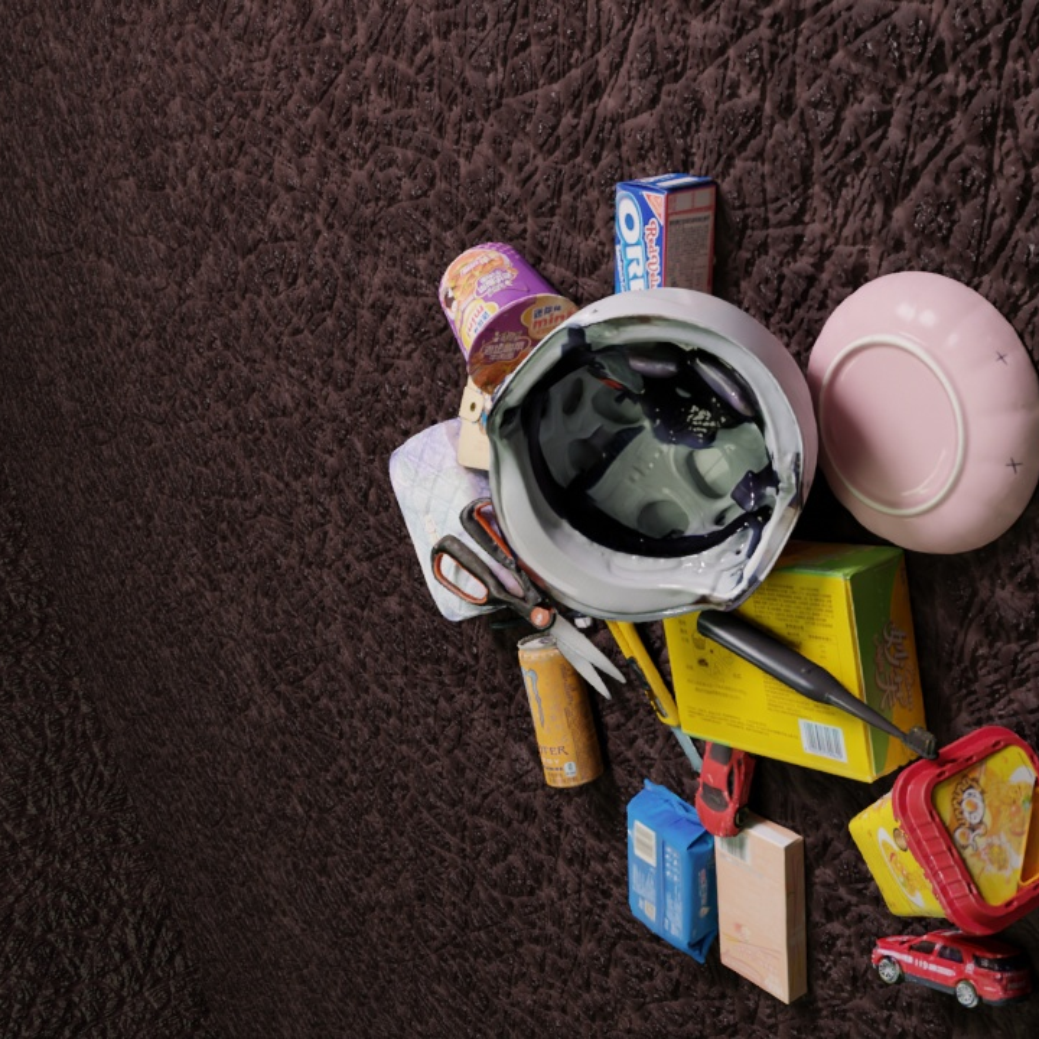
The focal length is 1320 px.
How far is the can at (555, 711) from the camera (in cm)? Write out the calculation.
Opposite edges: (544, 634), (577, 787)
Actual size across the line of sight ≈ 15.2 cm
Size in the image = √((577 − 544)² + (787 − 634)²) = 157 px
Distance = focal length × actual size ÷ size in the image = 1320 × 15.2 ÷ 157 = 127.8 cm
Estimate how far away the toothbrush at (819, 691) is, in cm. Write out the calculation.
Opposite edges: (701, 612), (937, 756)
Actual size across the line of sight ≈ 19.2 cm
Size in the image = √((937 − 701)² + (756 − 612)²) = 276 px
Distance = focal length × actual size ÷ size in the image = 1320 × 19.2 ÷ 276 = 91.8 cm
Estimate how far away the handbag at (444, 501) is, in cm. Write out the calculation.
Opposite edges: (421, 430), (485, 613)
Actual size across the line of sight ≈ 19.4 cm
Size in the image = √((485 − 421)² + (613 − 430)²) = 194 px
Distance = focal length × actual size ÷ size in the image = 1320 × 19.4 ÷ 194 = 132.0 cm
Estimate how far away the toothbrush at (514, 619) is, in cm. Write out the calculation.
Opposite edges: (488, 619), (596, 620)
Actual size across the line of sight ≈ 10.7 cm
Size in the image = √((596 − 488)² + (620 − 619)²) = 108 px
Distance = focal length × actual size ÷ size in the image = 1320 × 10.7 ÷ 108 = 130.8 cm
